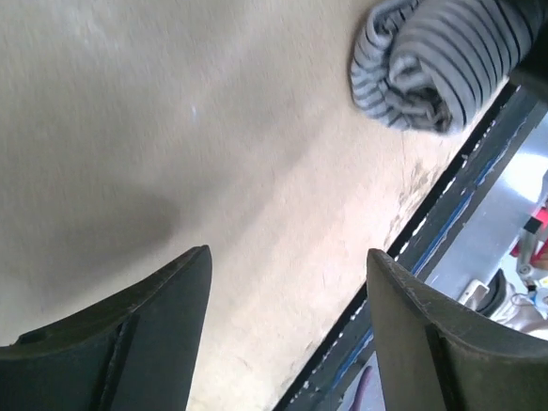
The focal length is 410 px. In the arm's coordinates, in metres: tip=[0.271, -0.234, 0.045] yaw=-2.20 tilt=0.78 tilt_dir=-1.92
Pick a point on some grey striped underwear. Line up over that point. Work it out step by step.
Grey striped underwear: pixel (445, 39)
Going straight down, the gripper lands at: (228, 206)
Error right in the picture ≈ 0.082 m
Error up in the picture ≈ 0.060 m
Picture right, in the arm's axes = (cos(yaw), sin(yaw)) = (cos(-2.20), sin(-2.20)) = (-0.589, -0.808)
Picture up, in the arm's axes = (-sin(yaw), cos(yaw)) = (0.808, -0.589)
Move = error right × picture right + error up × picture up = 0.082 × (-0.589, -0.808) + 0.060 × (0.808, -0.589) = (0.000, -0.102) m
Target = tip + move = (0.271, -0.234) + (0.000, -0.102) = (0.271, -0.336) m
Distance to move = √(0.000² + (-0.102)²) = 0.102 m
Lined up already (within 0.02 m)? 0.102 ≥ 0.02, so no
